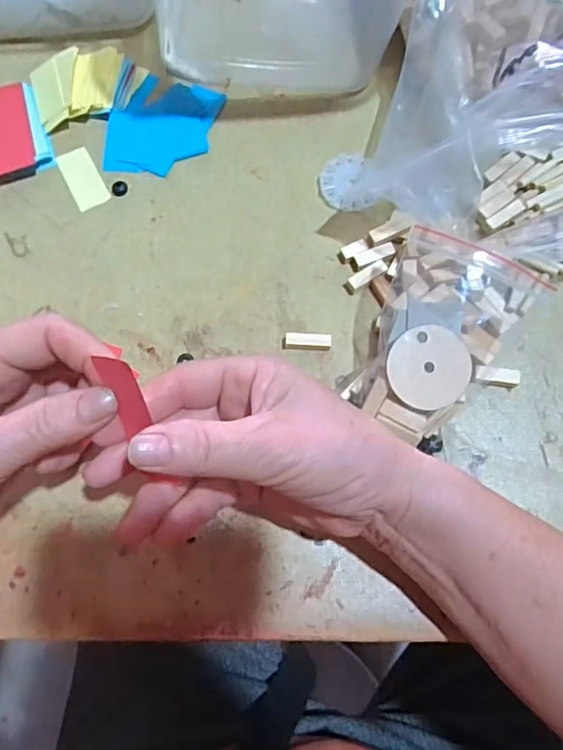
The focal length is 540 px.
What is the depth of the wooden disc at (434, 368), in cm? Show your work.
Edges: (429, 325), (429, 411)
Actual size: about 4.4 cm
Size in the image = 411 - 325 = 86 px
Distance from the camera = focal length * actual size / size in the image = 540 * 4.4 / 86 = 27.6 cm
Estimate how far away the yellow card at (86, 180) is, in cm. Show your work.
Edges: (69, 151), (98, 206)
Actual size: about 4.0 cm
Size in the image = sqrt((98 - 69)^2 + (206 - 151)^2) = 62 px
Distance from the camera = focal length * actual size / size in the image = 540 * 4.0 / 62 = 34.8 cm
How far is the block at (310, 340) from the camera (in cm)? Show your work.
Edges: (282, 340), (331, 342)
Actual size: about 2.9 cm
Size in the image = sqrt((331 - 282)^2 + (342 - 340)^2) = 49 px
Distance from the camera = focal length * actual size / size in the image = 540 * 2.9 / 49 = 32.0 cm
